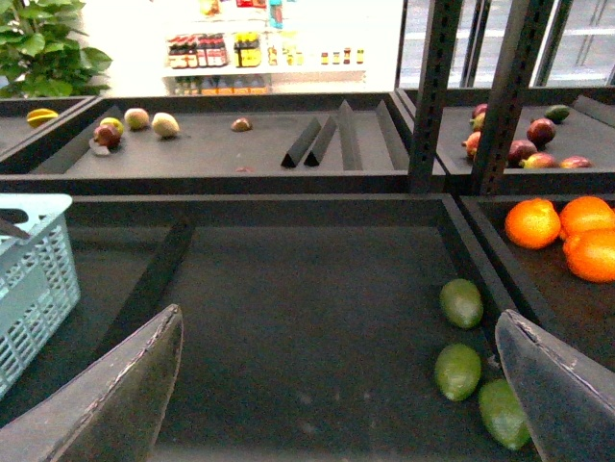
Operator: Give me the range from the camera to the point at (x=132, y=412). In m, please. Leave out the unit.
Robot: 0.075
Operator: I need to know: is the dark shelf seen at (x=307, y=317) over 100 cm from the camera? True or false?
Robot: False.
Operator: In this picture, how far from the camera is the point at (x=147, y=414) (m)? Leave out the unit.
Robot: 0.081
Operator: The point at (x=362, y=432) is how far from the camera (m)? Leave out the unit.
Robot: 0.479
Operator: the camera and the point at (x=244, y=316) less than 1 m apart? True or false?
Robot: True.
